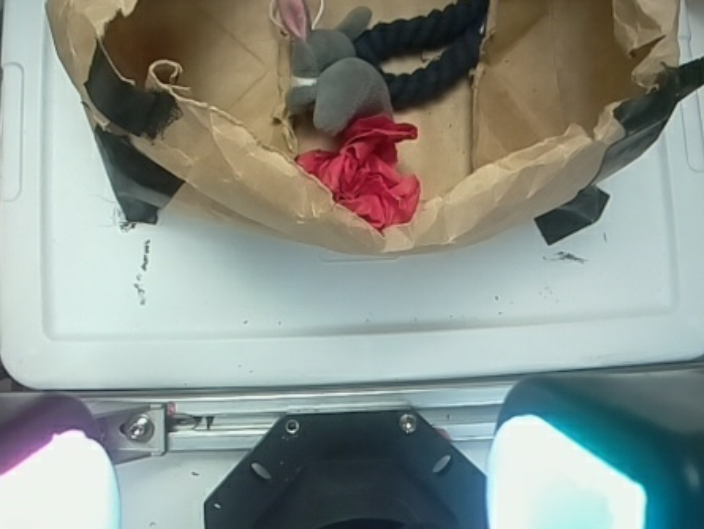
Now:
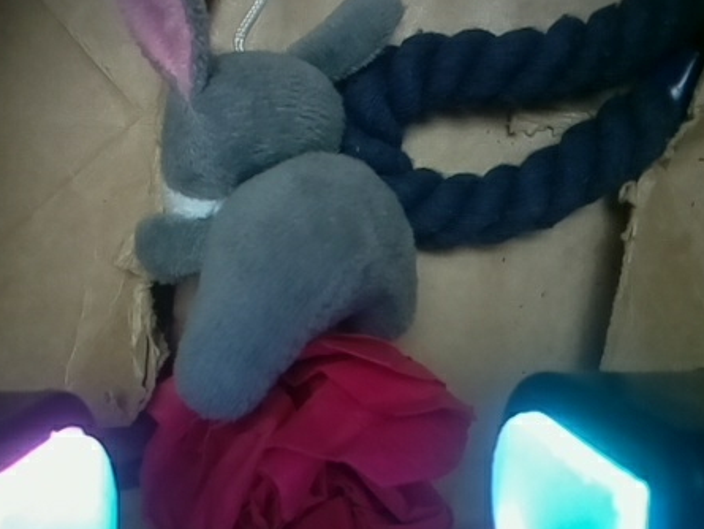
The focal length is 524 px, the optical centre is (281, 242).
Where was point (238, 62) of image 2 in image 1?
[318, 30]
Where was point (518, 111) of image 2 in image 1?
[424, 51]
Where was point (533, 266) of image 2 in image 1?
[442, 113]
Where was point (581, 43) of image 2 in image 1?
[441, 17]
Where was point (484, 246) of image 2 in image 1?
[419, 106]
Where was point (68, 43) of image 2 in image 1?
[236, 42]
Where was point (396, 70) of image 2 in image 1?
[372, 36]
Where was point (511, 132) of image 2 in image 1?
[422, 59]
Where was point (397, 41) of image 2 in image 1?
[370, 27]
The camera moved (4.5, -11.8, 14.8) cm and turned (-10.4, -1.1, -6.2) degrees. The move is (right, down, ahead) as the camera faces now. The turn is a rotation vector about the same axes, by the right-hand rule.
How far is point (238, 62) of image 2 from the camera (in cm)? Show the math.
In image 1: (318, 30)
Lens distortion: small
Corrected for the turn = (318, 30) rotated by (10.4, 1.1, 6.2) degrees = (363, -85)
Disparity in y = -85 − 62 = -147 px
Pixels from centre = -85 − 242 = -327 px
Depth = (focal length × move down − pixels from centre × move ahead) ÷ disparity = (524 × (-11.8) − (-327) × 14.8) ÷ (-147) = (-6183.2 − (-4839.6)) ÷ (-147) = -1343.6 ÷ (-147) = 9.1 cm
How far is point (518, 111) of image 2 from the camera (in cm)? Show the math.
In image 1: (424, 51)
Lens distortion: small
Corrected for the turn = (424, 51) rotated by (10.4, 1.1, 6.2) degrees = (475, -48)
Disparity in y = -48 − 111 = -159 px
Pixels from centre = -48 − 242 = -290 px
Depth = (focal length × move down − pixels from centre × move ahead) ÷ disparity = (524 × (-11.8) − (-290) × 14.8) ÷ (-159) = (-6183.2 − (-4292)) ÷ (-159) = -1891.2 ÷ (-159) = 11.9 cm
